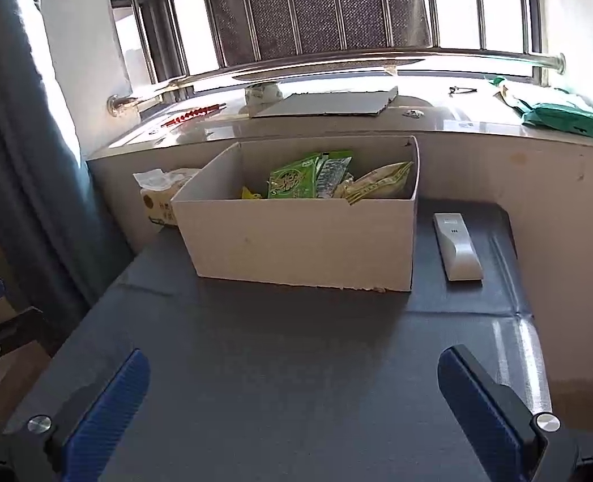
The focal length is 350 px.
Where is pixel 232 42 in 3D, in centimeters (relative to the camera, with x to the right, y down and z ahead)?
(-19.1, -60.4, 92.6)

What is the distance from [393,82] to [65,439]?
973 millimetres

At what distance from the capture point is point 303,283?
1.389 ft

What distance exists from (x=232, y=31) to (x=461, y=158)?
2.576 feet

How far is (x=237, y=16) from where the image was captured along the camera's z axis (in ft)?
2.85

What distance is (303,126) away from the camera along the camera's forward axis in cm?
59.3

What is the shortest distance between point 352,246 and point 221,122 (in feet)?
1.62

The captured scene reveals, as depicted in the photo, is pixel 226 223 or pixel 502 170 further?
pixel 502 170

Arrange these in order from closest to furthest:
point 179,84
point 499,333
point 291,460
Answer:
point 291,460 → point 499,333 → point 179,84

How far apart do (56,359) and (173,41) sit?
3.601 feet

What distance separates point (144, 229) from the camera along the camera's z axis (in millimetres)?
801

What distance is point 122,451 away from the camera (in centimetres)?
25.9

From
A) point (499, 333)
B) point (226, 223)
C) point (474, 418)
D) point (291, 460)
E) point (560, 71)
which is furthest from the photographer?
point (560, 71)

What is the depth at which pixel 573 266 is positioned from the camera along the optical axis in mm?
529

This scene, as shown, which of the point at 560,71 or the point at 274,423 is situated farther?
the point at 560,71

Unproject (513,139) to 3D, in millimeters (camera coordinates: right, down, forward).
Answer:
(342, -161, 456)

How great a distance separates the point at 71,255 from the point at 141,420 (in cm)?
59.3

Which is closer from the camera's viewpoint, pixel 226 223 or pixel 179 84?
pixel 226 223

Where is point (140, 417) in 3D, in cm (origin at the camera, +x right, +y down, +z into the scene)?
(-15.6, 17.7, 29.2)

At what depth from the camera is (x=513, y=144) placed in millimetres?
459

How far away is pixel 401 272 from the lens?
0.37m

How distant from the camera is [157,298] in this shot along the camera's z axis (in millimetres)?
444

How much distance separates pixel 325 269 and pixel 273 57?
78.1 cm
